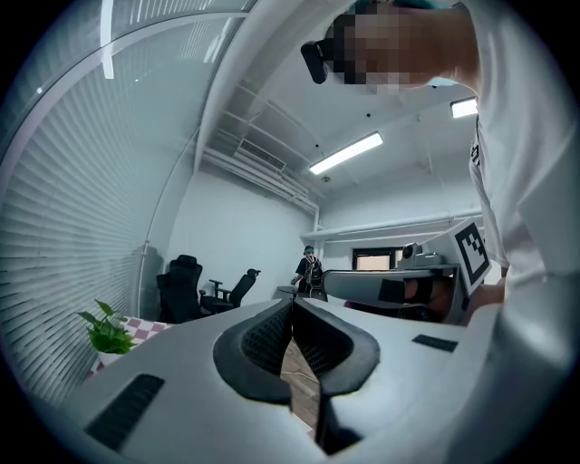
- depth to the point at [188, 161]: 1280 millimetres
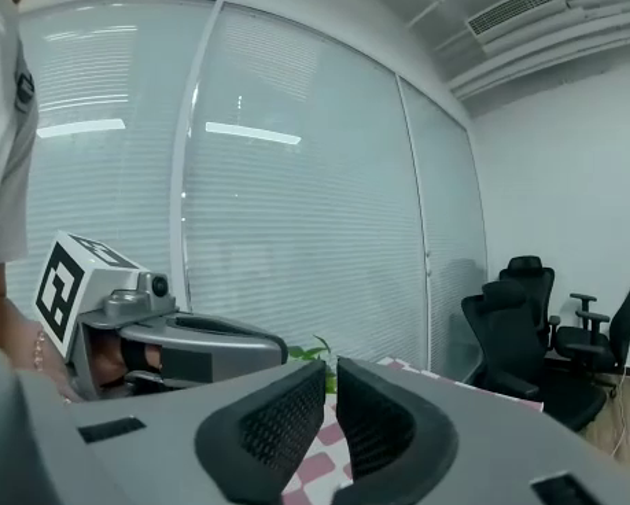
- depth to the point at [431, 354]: 1030 millimetres
